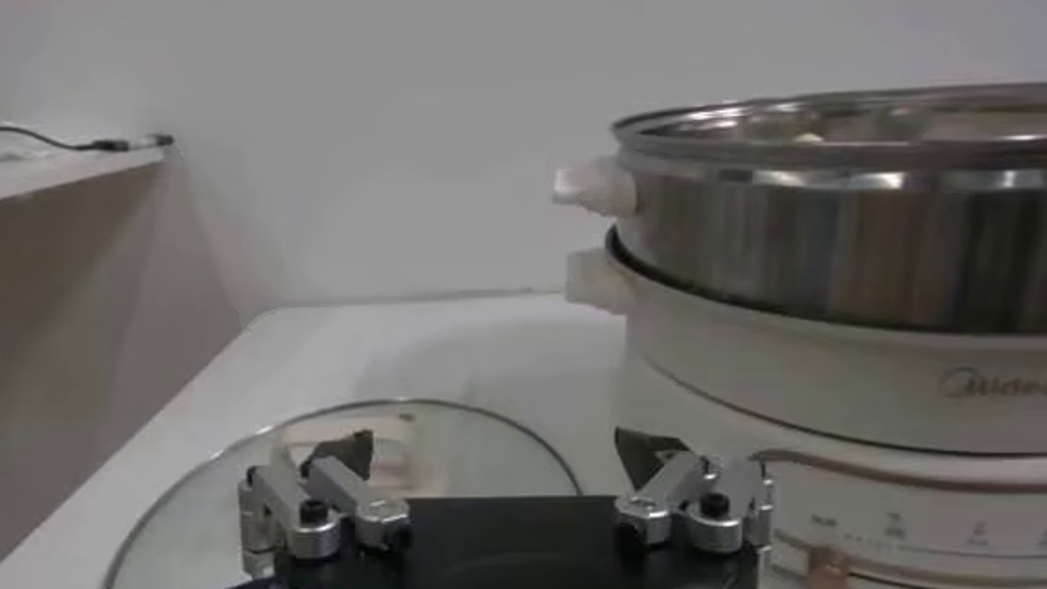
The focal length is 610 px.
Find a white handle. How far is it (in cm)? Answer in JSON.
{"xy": [595, 184], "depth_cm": 33.4}
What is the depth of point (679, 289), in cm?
29.6
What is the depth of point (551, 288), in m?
0.731
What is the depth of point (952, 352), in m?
0.232
